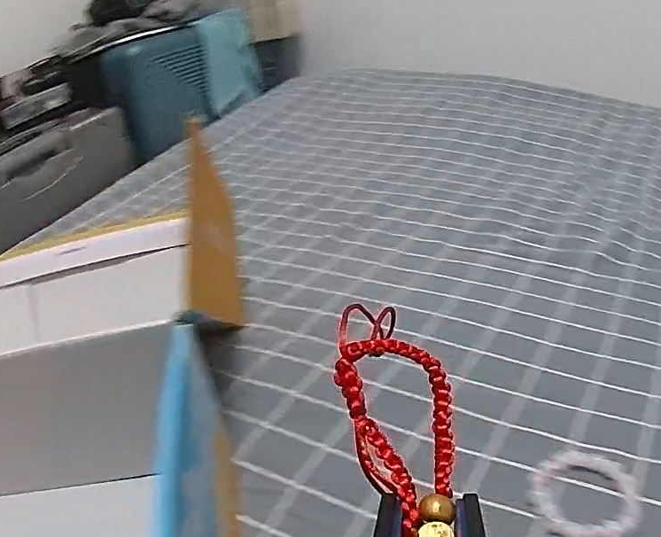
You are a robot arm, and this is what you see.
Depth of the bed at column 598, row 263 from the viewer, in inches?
21.8

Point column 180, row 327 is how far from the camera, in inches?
11.2

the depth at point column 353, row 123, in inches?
40.4

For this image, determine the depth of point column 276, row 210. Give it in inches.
29.9

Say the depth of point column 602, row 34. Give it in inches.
37.4

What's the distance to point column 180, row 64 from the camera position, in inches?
43.2

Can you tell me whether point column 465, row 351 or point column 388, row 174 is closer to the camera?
point column 465, row 351

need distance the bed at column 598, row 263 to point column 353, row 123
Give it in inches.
23.6

